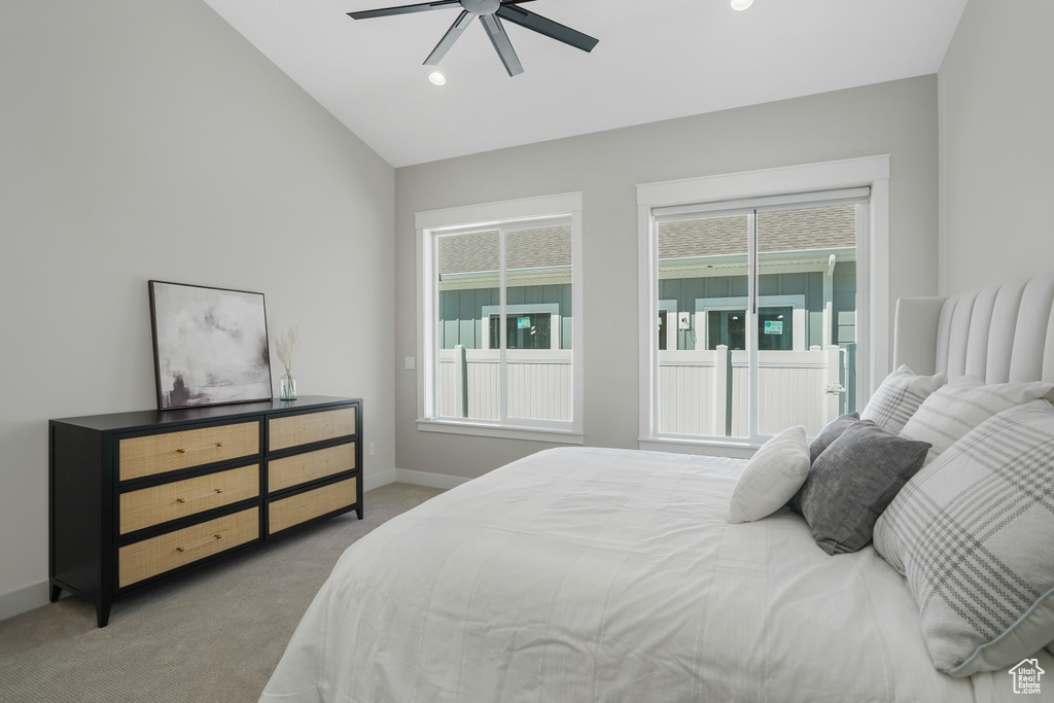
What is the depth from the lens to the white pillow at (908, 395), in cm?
173.9
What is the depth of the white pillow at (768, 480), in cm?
143.3
